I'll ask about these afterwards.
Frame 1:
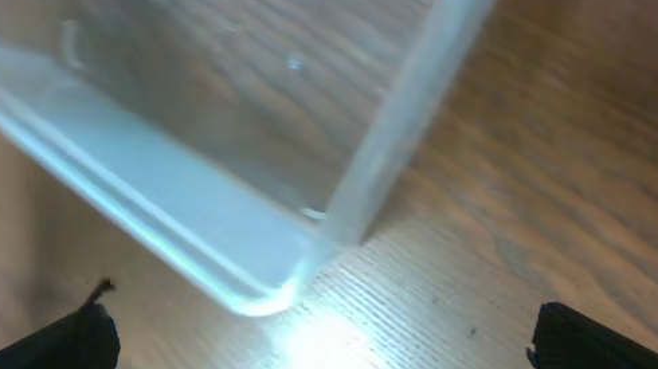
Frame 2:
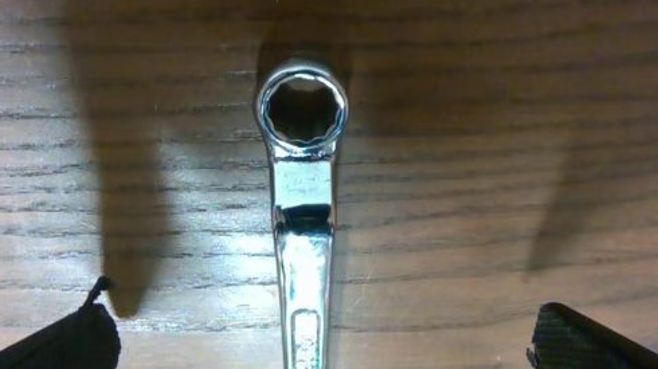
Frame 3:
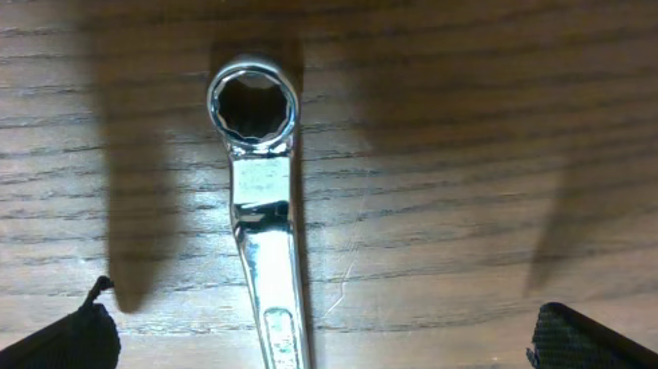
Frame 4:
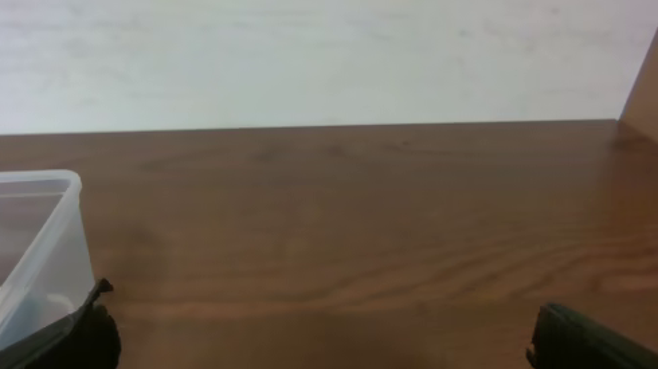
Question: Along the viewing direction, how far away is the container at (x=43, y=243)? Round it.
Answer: 9 inches

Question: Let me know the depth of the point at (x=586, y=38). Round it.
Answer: 24 inches

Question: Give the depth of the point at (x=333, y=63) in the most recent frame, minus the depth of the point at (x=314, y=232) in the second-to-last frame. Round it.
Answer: 19 inches

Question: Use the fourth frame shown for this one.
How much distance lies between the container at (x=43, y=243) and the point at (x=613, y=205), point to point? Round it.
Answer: 20 inches

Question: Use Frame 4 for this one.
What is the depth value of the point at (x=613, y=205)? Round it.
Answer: 18 inches

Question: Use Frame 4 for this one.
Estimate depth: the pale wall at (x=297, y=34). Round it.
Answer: 22 inches

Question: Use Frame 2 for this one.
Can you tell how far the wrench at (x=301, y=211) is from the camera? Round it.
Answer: 3 inches

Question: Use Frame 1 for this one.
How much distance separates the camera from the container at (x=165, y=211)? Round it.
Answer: 7 inches

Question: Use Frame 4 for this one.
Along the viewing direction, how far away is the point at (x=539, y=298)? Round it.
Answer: 14 inches

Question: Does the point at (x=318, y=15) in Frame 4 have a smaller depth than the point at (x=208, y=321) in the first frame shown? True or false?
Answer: false

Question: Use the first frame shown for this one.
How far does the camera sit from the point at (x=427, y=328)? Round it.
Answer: 9 inches

